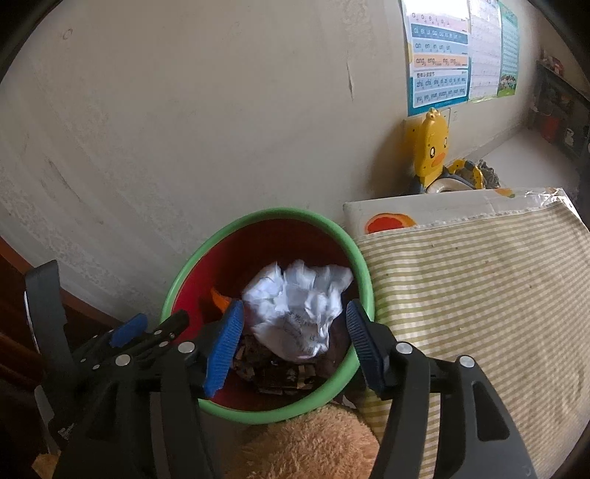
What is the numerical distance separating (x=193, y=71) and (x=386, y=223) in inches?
14.62

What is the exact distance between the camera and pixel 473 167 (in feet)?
1.85

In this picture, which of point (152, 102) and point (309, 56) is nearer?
point (152, 102)

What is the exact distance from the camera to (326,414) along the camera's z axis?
147 millimetres

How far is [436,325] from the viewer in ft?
0.62

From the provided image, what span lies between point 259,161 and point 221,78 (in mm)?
193

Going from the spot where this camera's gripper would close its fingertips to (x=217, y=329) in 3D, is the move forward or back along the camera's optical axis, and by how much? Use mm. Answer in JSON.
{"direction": "back", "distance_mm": 40}

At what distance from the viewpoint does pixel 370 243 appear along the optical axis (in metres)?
0.25

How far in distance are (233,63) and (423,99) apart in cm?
53.2

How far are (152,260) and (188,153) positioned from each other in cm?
28.1

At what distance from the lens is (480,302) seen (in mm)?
184

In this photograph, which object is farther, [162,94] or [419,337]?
[162,94]

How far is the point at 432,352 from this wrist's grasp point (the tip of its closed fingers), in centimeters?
15.6

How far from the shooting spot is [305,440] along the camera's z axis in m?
0.12

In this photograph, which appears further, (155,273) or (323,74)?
(155,273)

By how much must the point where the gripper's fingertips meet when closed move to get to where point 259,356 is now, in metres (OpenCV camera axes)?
(-0.057, 0.132, 0.192)

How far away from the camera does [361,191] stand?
649mm

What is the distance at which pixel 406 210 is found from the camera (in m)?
0.27

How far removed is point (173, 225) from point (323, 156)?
1.231ft

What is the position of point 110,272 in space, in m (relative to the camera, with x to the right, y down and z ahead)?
(-0.462, 0.061, 0.426)

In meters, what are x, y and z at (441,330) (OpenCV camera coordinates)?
(0.148, 0.083, 0.185)

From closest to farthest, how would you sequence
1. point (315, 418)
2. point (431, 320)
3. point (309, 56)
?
point (315, 418)
point (431, 320)
point (309, 56)

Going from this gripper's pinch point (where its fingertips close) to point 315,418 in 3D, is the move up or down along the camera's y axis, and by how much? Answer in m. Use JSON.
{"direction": "down", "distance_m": 0.097}

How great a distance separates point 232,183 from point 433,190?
0.62m

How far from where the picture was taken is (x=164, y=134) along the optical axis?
303 mm

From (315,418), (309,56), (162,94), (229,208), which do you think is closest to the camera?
(315,418)

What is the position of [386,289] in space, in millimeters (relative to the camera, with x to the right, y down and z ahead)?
(90, 41, 210)
